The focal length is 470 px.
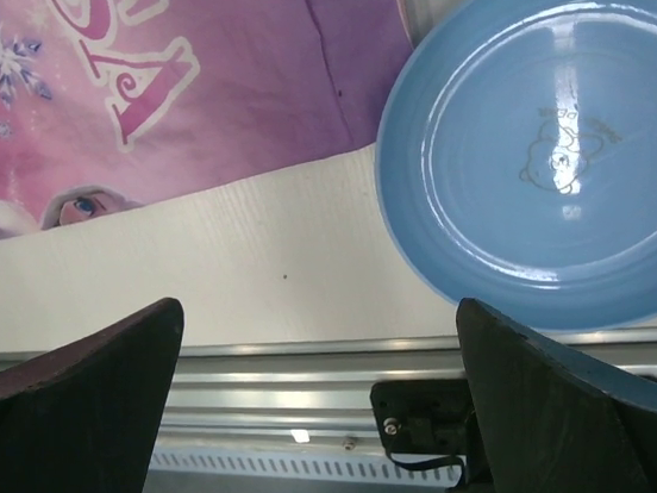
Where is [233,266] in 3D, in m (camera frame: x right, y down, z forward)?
(-0.069, 0.014, 0.341)

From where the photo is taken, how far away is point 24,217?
1.157 ft

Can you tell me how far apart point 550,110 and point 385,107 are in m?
0.087

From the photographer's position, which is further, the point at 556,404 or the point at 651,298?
the point at 651,298

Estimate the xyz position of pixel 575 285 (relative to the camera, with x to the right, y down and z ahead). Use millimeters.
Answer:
(147, 23, 276)

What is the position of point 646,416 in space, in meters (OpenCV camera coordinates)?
(0.043, 0.023, 0.063)

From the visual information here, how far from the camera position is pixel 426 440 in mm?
370

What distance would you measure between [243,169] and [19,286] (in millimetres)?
259

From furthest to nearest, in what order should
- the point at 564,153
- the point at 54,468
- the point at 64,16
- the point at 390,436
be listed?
the point at 390,436 > the point at 64,16 > the point at 564,153 > the point at 54,468

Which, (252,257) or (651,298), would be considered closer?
(651,298)

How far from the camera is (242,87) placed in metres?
0.270

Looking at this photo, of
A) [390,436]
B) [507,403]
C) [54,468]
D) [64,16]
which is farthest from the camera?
[390,436]

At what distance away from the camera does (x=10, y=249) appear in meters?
0.387

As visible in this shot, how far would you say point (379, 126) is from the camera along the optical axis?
242mm

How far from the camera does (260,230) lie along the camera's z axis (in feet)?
1.053

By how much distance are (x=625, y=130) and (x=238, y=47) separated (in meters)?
0.211

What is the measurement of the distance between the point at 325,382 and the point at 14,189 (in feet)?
0.912

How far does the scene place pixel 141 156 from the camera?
30.7cm

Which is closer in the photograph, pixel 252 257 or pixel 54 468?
pixel 54 468

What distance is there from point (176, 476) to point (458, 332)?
451 millimetres

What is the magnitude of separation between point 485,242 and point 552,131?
0.073m

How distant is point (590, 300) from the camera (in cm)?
27.3

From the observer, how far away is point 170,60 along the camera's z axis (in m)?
0.273
